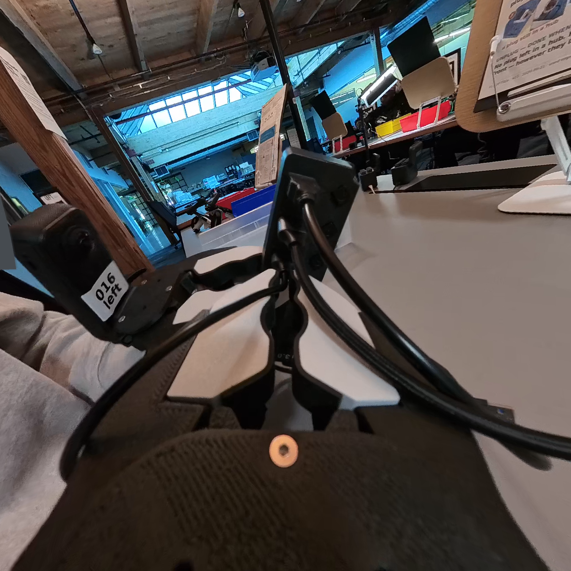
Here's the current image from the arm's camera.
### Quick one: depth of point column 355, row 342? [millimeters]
It's about 80 millimeters away.

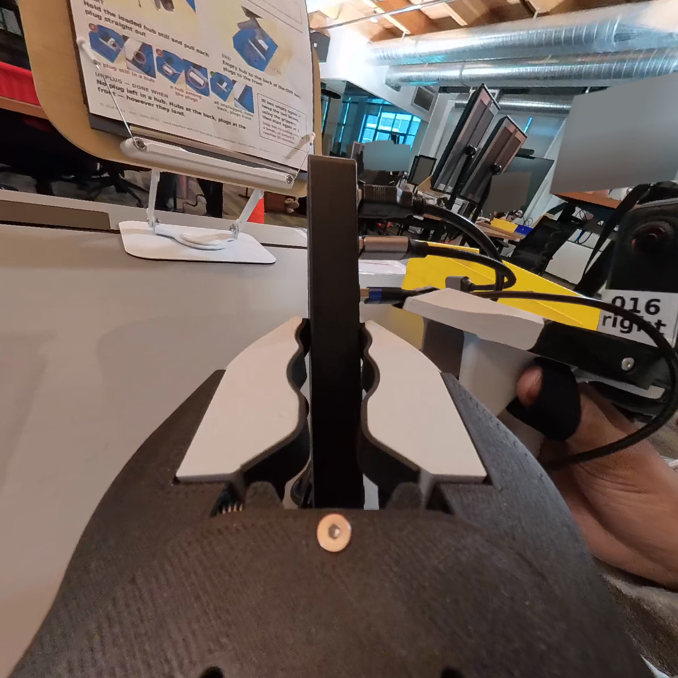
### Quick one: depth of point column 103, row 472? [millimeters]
It's about 164 millimeters away.

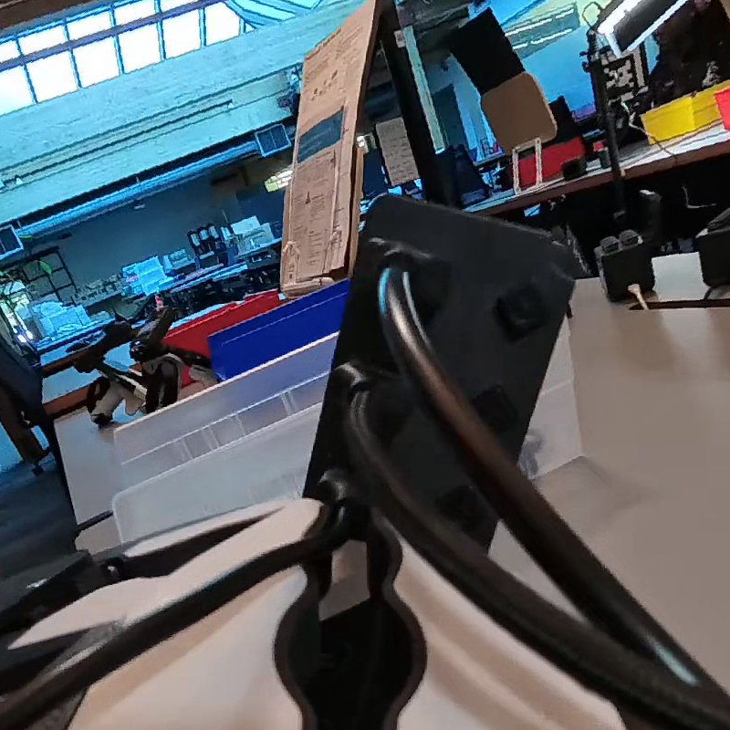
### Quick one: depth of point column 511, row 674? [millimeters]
It's about 83 millimeters away.

